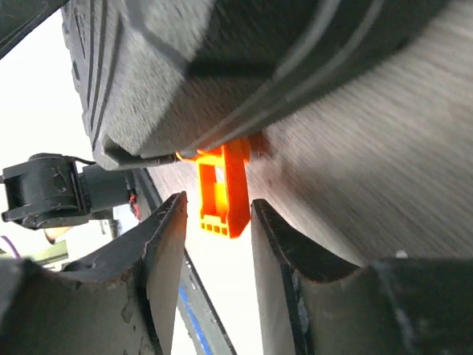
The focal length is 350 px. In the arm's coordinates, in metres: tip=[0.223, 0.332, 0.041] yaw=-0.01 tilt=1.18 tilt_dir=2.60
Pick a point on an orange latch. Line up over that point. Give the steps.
Orange latch: at (226, 212)
Where the gripper would land: (228, 200)
Error right in the image ≈ 0.000 m
Error up in the image ≈ -0.006 m
Image right, in the arm's axes = (cos(yaw), sin(yaw)) = (cos(-0.01), sin(-0.01)) = (1.000, -0.010)
Image up, in the arm's axes = (-sin(yaw), cos(yaw)) = (0.010, 1.000)
Move = error right * image right + error up * image up = 0.000 * (1.000, -0.010) + (-0.006) * (0.010, 1.000) = (0.000, -0.006) m
Goal = tip + move = (0.223, 0.332) + (0.000, -0.006) = (0.223, 0.326) m
Length of the move = sqrt(0.000^2 + (-0.006)^2) = 0.006 m
Already lined up (within 0.02 m)? 0.006 < 0.02, so yes
